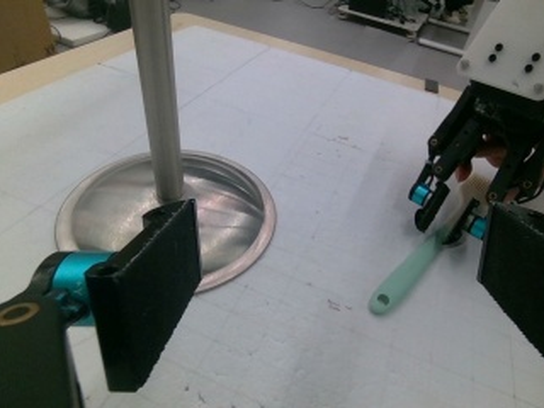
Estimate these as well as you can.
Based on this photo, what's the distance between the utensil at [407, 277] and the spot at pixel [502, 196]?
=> The utensil at [407, 277] and the spot at pixel [502, 196] are 8.8 cm apart.
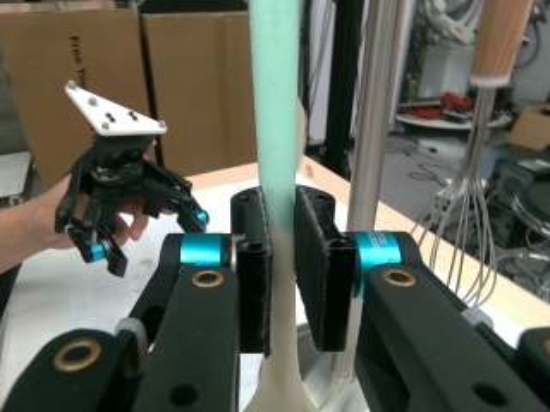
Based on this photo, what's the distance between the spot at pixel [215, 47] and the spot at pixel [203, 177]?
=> The spot at pixel [215, 47] and the spot at pixel [203, 177] are 144.1 cm apart.
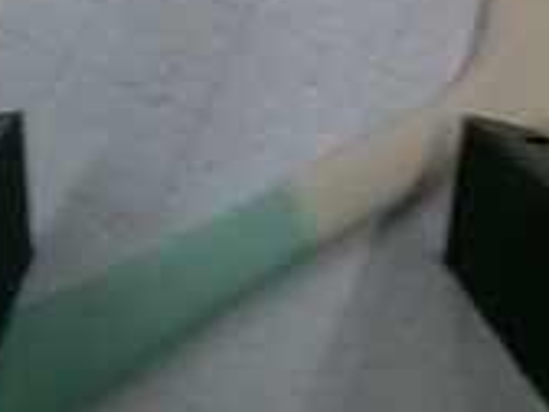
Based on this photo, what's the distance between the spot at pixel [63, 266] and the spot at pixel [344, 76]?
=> The spot at pixel [63, 266] and the spot at pixel [344, 76] are 5.3 cm apart.
